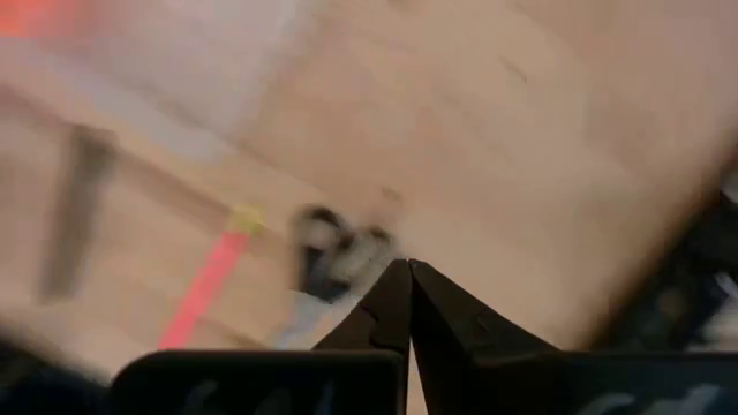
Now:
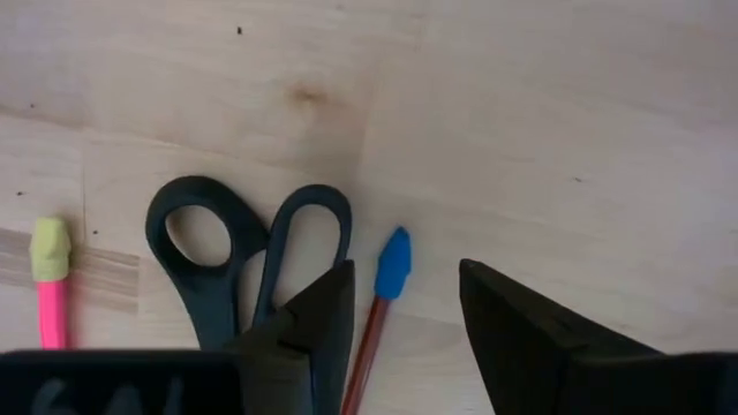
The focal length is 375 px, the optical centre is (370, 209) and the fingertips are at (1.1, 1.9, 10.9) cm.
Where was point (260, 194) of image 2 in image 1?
[351, 221]
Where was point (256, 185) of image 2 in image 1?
[351, 217]
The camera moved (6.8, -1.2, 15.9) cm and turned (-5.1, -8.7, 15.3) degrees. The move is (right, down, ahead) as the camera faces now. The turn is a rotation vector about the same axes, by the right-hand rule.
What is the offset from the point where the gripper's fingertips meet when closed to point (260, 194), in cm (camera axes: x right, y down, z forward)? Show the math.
In image 1: (351, 221)
Lens distortion: small
With the camera's turn undone = (351, 221) rotated by (5.1, 8.7, -15.3) degrees = (407, 185)
Disparity in x = 407 − 260 = 147 px
Pixels from centre = 407 − 370 = 37 px
Depth = (focal length × move right − pixels from centre × move ahead) ÷ disparity = (375 × 6.8 − 37 × 15.9) ÷ 147 = (2550 − 588.3) ÷ 147 = 1961.7 ÷ 147 = 13.3 cm
Right of the camera = (x − centre x) × depth ÷ focal length = (260 − 370) × 13.3 ÷ 375 = -3.9 cm
Down from the camera = (y − centre y) × depth ÷ focal length = (194 − 209) × 13.3 ÷ 375 = -0.5 cm
Offset = (right, down, depth) − fingertips = (-3.9, -0.5, 13.3) − (1.1, 1.9, 10.9) = (-5.0, -2.4, 2.4) cm
Between the fingers? no
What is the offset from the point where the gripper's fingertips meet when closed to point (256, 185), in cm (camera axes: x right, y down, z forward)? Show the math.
In image 1: (351, 217)
Lens distortion: small
With the camera's turn undone = (351, 217) rotated by (5.1, 8.7, -15.3) degrees = (406, 181)
Disparity in x = 406 − 256 = 150 px
Pixels from centre = 406 − 370 = 36 px
Depth = (focal length × move right − pixels from centre × move ahead) ÷ disparity = (375 × 6.8 − 36 × 15.9) ÷ 150 = (2550 − 572.4) ÷ 150 = 1977.6 ÷ 150 = 13.2 cm
Right of the camera = (x − centre x) × depth ÷ focal length = (256 − 370) × 13.2 ÷ 375 = -4.0 cm
Down from the camera = (y − centre y) × depth ÷ focal length = (185 − 209) × 13.2 ÷ 375 = -0.8 cm
Offset = (right, down, depth) − fingertips = (-4.0, -0.8, 13.2) − (1.1, 1.9, 10.9) = (-5.1, -2.7, 2.3) cm
Between the fingers? no
